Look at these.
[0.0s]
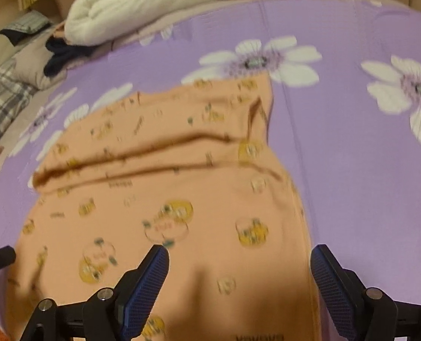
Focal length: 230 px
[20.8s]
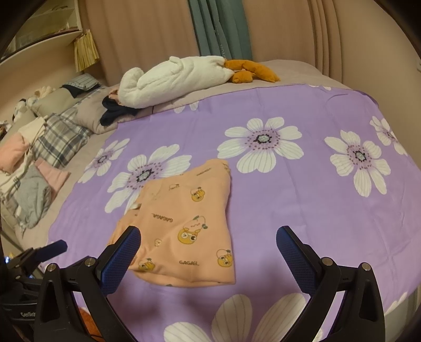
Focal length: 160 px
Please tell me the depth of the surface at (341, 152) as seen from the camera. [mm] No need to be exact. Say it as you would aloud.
Three hundred nineteen millimetres
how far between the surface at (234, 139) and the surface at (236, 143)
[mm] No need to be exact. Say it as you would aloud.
Twenty-one millimetres
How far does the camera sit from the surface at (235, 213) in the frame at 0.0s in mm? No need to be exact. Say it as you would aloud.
One hundred eighty-two millimetres
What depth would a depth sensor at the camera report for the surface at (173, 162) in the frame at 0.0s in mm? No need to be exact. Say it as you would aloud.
Two hundred forty-one millimetres
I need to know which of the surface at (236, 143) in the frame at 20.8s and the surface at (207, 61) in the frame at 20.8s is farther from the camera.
The surface at (207, 61) in the frame at 20.8s
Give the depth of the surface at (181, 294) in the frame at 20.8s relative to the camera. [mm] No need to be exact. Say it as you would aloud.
One hundred ninety-four millimetres
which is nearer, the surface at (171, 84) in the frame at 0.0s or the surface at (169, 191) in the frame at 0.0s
The surface at (169, 191) in the frame at 0.0s
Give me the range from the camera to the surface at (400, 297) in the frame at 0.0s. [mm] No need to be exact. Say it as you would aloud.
One hundred three millimetres
